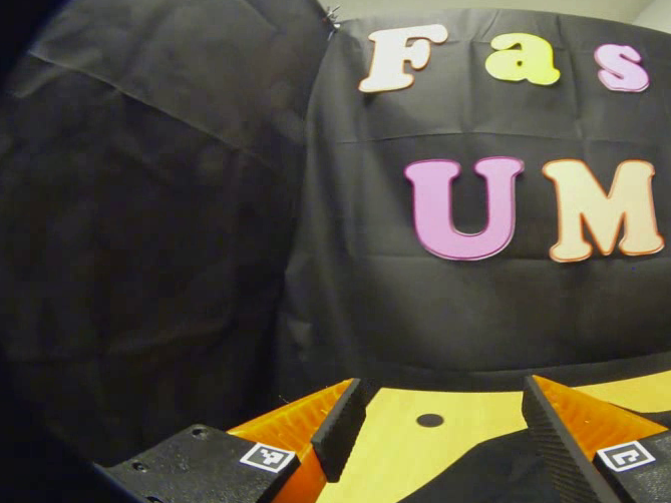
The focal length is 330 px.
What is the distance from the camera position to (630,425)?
0.057 meters

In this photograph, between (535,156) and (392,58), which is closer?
(535,156)

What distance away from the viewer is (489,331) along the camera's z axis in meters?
0.700

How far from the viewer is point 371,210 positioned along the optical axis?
0.851 m

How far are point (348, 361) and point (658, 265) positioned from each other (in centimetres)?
92.4

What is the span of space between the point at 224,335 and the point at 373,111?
769 mm

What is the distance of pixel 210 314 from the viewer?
1.772 ft

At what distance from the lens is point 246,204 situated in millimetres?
663

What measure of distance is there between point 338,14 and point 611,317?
5.001ft

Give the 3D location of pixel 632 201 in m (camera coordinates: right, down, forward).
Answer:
(0.718, -0.133, 0.519)

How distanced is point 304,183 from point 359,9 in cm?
170.2

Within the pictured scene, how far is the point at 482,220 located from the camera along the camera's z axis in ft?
2.314

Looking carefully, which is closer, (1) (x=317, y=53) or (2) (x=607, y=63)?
(2) (x=607, y=63)

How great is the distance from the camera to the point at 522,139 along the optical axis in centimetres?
65.4

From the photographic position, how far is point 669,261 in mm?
467

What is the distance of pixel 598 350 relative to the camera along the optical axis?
57.4cm

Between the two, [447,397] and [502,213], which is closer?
[447,397]

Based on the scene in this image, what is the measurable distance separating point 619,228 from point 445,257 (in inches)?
18.23

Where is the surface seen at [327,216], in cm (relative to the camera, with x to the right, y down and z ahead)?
(-2.5, -11.0, 90.8)

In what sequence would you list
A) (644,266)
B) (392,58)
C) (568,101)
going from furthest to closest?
(392,58) > (568,101) > (644,266)

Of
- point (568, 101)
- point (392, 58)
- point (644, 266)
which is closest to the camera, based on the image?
point (644, 266)

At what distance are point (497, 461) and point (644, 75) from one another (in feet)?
3.850

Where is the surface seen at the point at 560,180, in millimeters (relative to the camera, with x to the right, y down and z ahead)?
(535, -196, 610)
